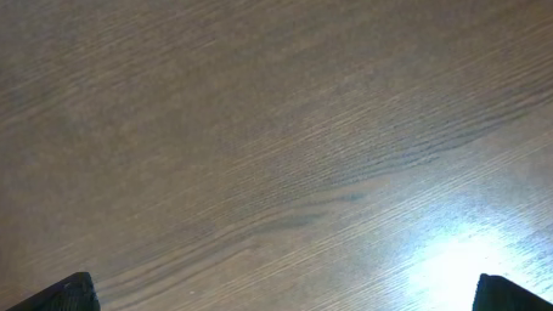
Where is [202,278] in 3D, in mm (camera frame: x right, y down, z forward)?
(-62, 104, 336)

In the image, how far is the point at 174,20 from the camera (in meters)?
0.323

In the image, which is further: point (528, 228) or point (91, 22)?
point (528, 228)

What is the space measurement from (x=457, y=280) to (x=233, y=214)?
0.676ft

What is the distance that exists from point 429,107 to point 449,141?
34 millimetres

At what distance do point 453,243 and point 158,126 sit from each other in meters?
0.273

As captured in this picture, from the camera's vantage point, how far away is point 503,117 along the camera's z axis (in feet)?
1.110

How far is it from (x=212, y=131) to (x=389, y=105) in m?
0.152

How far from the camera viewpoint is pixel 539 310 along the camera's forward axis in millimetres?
72

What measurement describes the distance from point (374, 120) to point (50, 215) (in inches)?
11.04

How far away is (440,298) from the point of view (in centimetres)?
34.5

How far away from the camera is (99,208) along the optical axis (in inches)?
12.95

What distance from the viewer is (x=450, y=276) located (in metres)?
0.345

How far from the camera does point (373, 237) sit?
34.0 cm

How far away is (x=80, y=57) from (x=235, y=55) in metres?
0.124

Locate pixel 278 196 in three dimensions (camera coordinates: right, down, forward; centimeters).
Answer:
(0.2, 3.4, 33.4)

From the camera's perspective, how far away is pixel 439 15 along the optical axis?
0.331m

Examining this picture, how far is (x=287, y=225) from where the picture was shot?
33.6 centimetres

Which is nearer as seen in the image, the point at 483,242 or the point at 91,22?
the point at 91,22

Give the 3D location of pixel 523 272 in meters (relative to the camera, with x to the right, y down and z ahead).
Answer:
(0.223, 0.106, 0.347)
